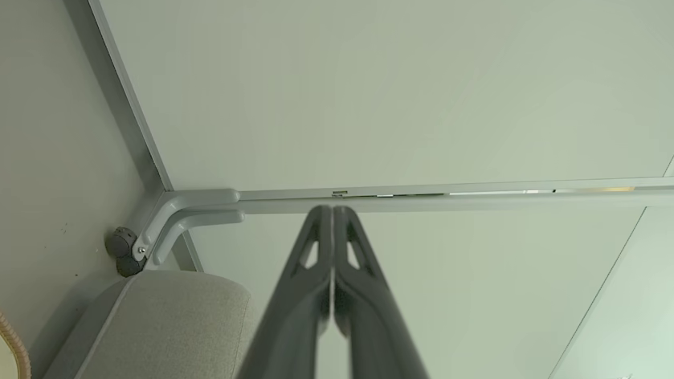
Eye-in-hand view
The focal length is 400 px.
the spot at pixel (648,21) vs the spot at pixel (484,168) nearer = the spot at pixel (648,21)
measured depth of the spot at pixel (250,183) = 0.91 m
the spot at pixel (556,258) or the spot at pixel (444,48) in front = the spot at pixel (444,48)
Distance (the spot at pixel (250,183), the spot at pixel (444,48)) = 0.50 m
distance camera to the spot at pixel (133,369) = 0.55 m
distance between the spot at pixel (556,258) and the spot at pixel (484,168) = 0.39 m
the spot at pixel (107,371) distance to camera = 0.55 m
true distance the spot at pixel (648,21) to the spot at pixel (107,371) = 1.05 m
